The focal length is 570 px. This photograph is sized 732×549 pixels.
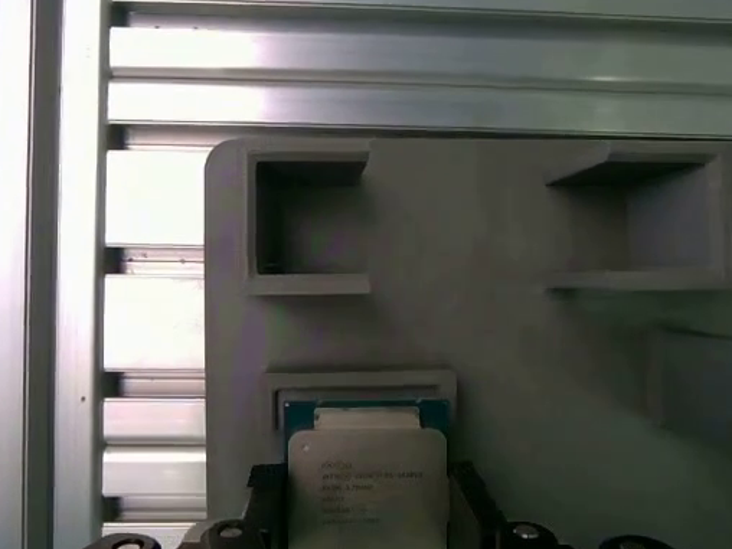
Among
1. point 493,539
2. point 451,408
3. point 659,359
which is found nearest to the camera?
point 493,539

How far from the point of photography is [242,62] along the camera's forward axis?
18.3 centimetres

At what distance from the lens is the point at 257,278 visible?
13.8cm

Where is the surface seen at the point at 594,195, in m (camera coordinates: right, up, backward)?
(0.073, 0.026, -0.187)

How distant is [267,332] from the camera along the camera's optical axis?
177mm

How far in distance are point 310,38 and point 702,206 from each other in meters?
0.13

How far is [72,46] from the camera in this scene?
0.18 m

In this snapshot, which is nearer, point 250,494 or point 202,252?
point 250,494

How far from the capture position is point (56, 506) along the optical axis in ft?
0.58

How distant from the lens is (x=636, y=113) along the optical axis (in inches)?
7.73

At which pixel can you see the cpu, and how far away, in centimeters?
[366,497], 15.1 centimeters

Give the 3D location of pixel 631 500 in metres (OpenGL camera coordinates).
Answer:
(0.086, -0.073, -0.190)

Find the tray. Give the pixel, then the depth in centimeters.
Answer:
[523,329], 18.6 centimeters

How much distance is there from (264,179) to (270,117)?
38 millimetres

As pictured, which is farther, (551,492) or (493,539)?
(551,492)

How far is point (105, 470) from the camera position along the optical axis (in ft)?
0.59

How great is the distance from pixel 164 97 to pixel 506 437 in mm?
155

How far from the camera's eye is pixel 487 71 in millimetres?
191

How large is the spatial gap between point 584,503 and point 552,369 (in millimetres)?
45
